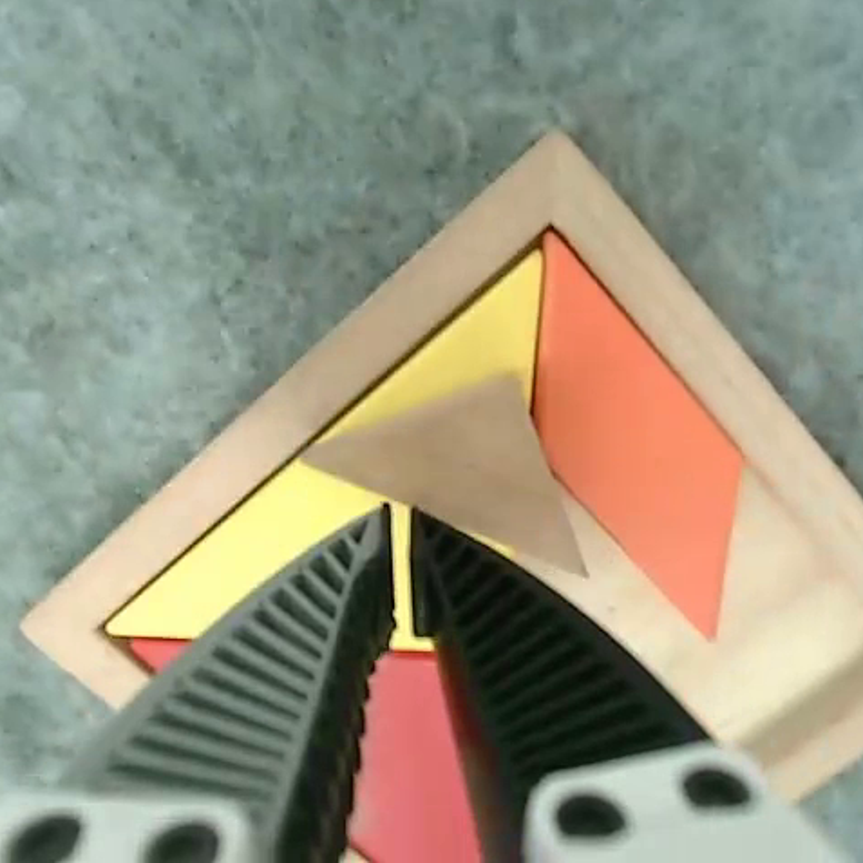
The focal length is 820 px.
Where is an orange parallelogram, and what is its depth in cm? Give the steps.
Location: (635, 449)
Opposite edges: (566, 488), (684, 390)
Span in the image = √((684 - 566)² + (488 - 390)²) = 153 px
Physical span ≈ 2.3 cm
Distance from the camera = focal length · physical span / span in the image = 820 · 2.3 / 153 = 12.3 cm
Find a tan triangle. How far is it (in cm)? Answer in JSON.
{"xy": [465, 465], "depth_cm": 12.6}
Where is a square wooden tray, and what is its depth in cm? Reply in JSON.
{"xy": [322, 382], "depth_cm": 12.3}
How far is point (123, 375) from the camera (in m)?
0.131
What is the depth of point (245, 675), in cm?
9.0
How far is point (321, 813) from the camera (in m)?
0.082
